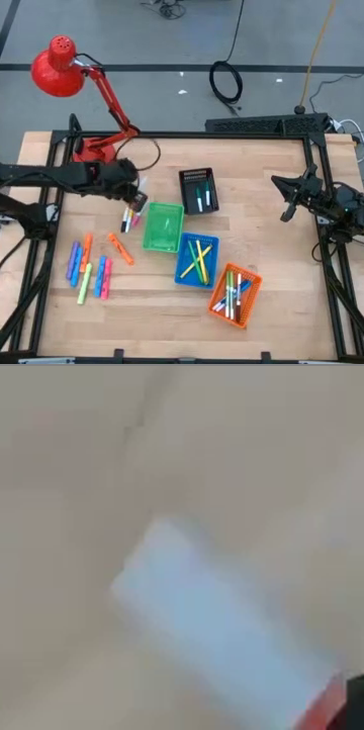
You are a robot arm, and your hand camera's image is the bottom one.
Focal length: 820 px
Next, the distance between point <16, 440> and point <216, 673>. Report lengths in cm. It's about 7.0 centimetres.
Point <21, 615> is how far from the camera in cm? Estimated at 19.2 centimetres.
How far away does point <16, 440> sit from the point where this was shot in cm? About 19.8 centimetres.
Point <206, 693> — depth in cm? 18.7 centimetres.
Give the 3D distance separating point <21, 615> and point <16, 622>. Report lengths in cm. Close to 0.2 centimetres.
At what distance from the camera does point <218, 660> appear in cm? 18.8 centimetres from the camera.
